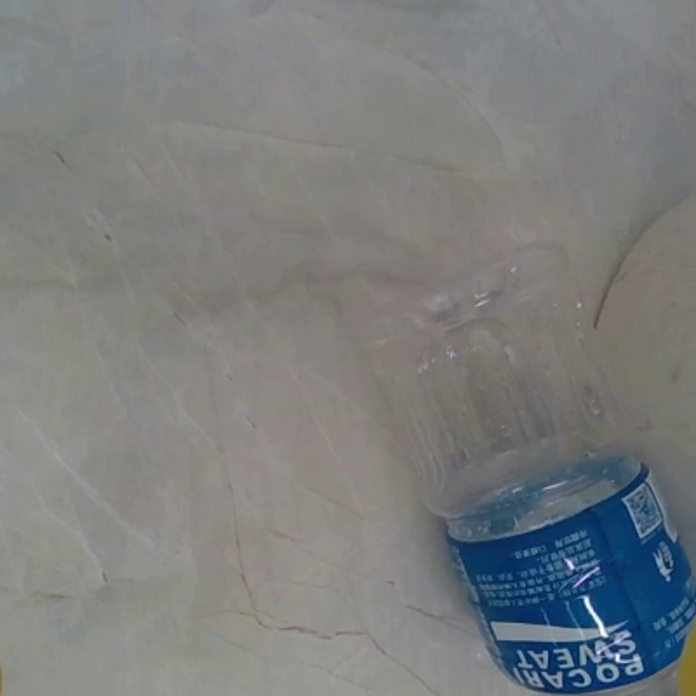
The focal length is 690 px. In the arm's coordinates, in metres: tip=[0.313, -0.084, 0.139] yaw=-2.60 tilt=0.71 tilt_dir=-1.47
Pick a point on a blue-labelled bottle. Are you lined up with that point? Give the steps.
Blue-labelled bottle: pixel (569, 557)
Spot straight below the gripper: (199, 581)
Offset right in the picture ~ 0.085 m
Offset up in the picture ~ 0.007 m
Picture right, in the arm's axes = (cos(yaw), sin(yaw)) = (cos(-2.60), sin(-2.60)) = (-0.857, -0.516)
Picture up, in the arm's axes = (-sin(yaw), cos(yaw)) = (0.516, -0.857)
Move = offset right * picture right + offset up * picture up = 0.085 * (-0.857, -0.516) + 0.007 * (0.516, -0.857) = (-0.069, -0.050) m
New position = tip + move = (0.313, -0.084) + (-0.069, -0.050) = (0.244, -0.134) m
Distance to move = sqrt((-0.069)**2 + (-0.050)**2) = 0.085 m
Lined up (within 0.02 m)? 0.085 >= 0.02, so no
